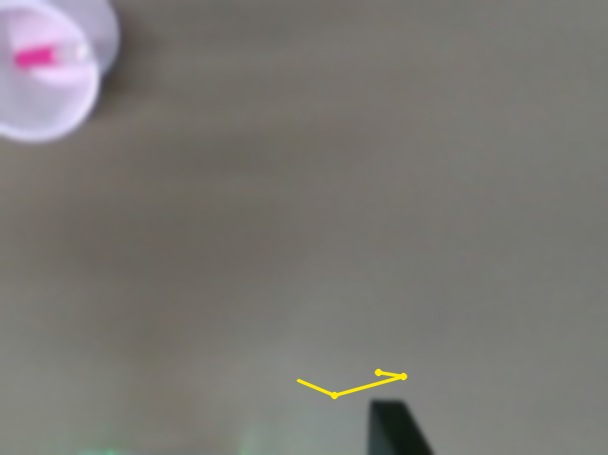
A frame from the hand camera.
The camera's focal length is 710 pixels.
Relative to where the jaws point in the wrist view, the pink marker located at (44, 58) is 0.10 metres up.
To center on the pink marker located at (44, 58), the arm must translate left.
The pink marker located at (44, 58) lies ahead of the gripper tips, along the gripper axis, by 0.36 metres.
